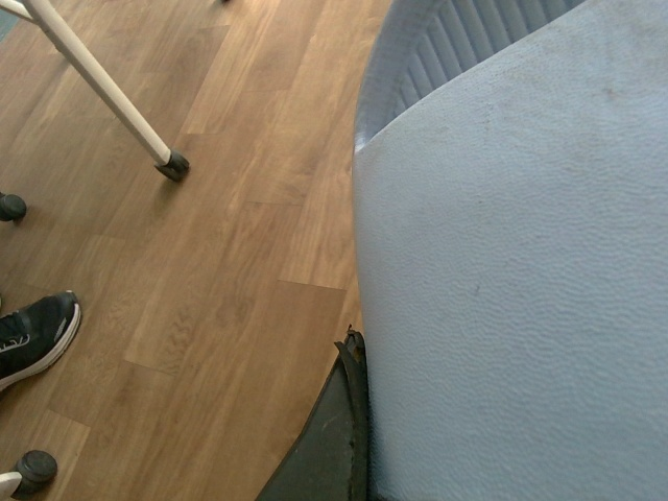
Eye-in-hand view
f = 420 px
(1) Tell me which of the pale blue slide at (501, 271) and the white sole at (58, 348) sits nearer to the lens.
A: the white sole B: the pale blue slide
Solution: B: the pale blue slide
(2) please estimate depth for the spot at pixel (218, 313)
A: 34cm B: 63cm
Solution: B: 63cm
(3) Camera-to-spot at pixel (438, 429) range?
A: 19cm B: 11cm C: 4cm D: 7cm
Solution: D: 7cm
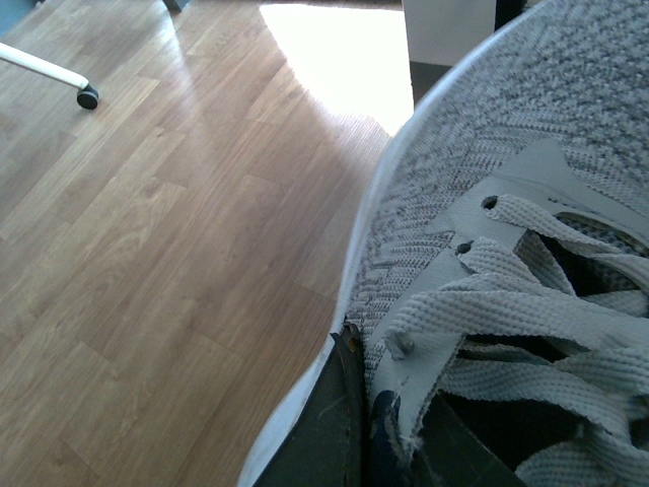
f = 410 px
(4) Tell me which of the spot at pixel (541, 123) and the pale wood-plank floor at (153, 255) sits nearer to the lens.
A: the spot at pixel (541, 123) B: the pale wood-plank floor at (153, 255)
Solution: A: the spot at pixel (541, 123)
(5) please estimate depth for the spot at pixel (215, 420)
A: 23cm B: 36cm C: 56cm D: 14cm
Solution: C: 56cm
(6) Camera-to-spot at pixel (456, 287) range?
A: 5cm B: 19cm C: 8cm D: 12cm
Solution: C: 8cm
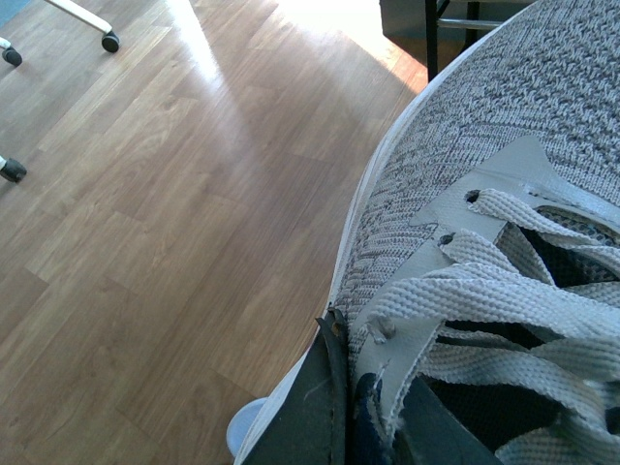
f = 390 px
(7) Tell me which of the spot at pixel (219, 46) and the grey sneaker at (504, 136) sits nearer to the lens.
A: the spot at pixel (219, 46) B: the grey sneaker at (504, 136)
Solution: B: the grey sneaker at (504, 136)
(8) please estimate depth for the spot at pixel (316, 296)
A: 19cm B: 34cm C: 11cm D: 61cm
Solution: D: 61cm
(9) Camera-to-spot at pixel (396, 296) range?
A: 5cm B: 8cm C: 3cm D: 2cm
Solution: B: 8cm
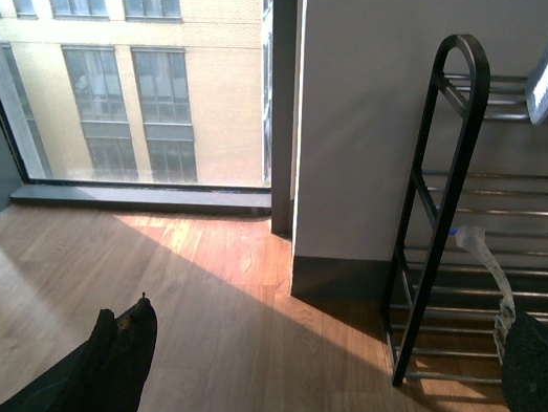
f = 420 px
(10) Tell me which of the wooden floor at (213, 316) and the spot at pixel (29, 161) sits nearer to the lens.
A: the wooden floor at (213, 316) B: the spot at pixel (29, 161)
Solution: A: the wooden floor at (213, 316)
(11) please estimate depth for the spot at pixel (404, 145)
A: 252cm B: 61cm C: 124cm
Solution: B: 61cm
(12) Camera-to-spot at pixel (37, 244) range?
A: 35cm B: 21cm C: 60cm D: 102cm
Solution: D: 102cm
